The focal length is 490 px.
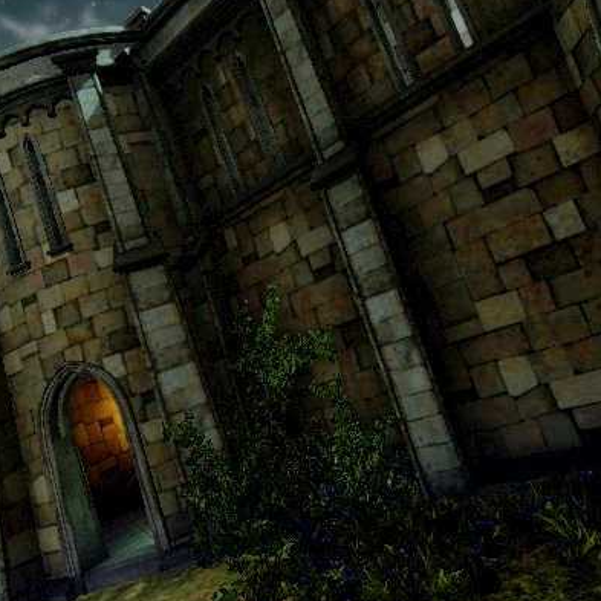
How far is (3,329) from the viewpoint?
997 centimetres

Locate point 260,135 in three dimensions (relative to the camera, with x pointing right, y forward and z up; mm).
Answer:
(-771, 9278, 3146)

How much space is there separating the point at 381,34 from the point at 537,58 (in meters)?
2.46

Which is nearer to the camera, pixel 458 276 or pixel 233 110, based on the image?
pixel 458 276

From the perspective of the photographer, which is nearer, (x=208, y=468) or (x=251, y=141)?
(x=208, y=468)

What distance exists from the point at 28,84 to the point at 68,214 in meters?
2.75

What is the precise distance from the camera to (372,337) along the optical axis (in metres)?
7.51

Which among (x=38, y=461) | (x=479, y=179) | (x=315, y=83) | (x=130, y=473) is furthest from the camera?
(x=130, y=473)

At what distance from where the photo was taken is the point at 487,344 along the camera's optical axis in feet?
23.3

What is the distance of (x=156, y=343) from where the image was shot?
344 inches

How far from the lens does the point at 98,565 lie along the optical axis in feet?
30.0

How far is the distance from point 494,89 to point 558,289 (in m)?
2.96

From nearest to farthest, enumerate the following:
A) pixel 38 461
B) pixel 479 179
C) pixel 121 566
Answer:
pixel 479 179 < pixel 121 566 < pixel 38 461

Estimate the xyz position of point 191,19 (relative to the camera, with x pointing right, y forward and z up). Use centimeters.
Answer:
(-214, 953, 553)

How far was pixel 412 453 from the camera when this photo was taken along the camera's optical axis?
7.21 m

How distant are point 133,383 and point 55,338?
1.86m

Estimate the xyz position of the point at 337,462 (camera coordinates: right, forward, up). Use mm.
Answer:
(584, 7993, -2633)

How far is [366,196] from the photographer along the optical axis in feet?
24.6

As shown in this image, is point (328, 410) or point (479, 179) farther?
point (328, 410)

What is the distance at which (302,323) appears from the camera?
887 cm

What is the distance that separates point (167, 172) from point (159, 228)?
1226mm

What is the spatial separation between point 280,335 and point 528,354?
4.20 metres

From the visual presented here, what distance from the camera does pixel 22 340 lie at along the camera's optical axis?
31.8 ft
